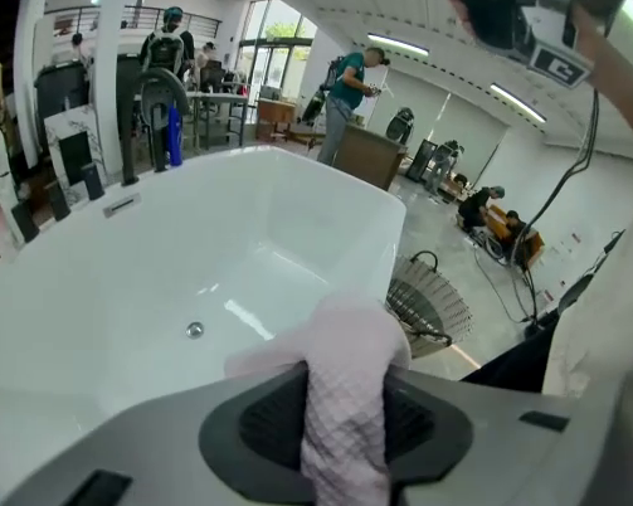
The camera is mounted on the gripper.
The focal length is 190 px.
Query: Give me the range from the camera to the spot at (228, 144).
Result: 289.4 centimeters
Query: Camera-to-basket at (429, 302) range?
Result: 78.2 centimeters
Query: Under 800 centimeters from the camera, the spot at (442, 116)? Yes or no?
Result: Yes
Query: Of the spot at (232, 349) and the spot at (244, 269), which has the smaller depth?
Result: The spot at (232, 349)
